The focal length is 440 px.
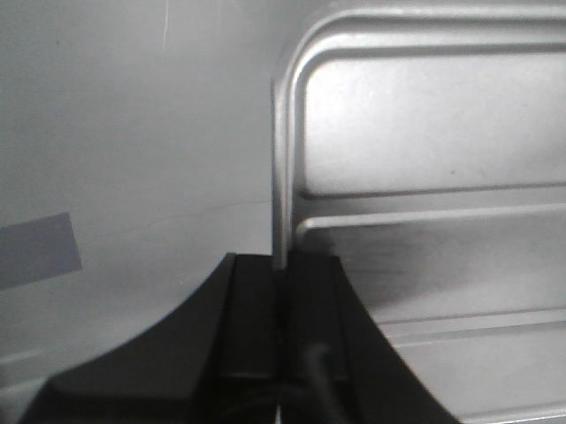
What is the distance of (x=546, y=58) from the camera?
11.4 centimetres

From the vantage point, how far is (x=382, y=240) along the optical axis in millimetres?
111

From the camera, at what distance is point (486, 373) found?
137 mm

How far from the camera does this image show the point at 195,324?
7.9 centimetres

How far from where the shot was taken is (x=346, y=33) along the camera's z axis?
0.101 meters

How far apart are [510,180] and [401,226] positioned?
3.0 cm

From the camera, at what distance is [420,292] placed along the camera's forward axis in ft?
0.392

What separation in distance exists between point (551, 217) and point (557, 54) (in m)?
0.043

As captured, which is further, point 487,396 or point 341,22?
point 487,396

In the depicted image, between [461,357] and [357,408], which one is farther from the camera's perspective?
[461,357]

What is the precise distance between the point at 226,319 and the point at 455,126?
77 millimetres

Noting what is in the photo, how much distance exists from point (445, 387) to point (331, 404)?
0.098 metres

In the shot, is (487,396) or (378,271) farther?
(487,396)

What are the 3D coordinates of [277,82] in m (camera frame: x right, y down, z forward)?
(0.001, -0.027, 0.106)

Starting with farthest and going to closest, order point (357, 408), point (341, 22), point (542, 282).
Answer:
point (542, 282)
point (341, 22)
point (357, 408)

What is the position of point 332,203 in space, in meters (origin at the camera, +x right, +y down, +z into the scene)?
(0.016, 0.003, 0.116)

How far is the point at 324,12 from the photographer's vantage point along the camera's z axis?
0.099 m

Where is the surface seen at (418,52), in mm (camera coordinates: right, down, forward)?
(36, -35, 108)

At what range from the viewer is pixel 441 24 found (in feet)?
0.342

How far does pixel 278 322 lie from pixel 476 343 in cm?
7.0

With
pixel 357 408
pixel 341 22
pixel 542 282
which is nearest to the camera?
pixel 357 408

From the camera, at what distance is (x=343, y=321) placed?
8.5 cm
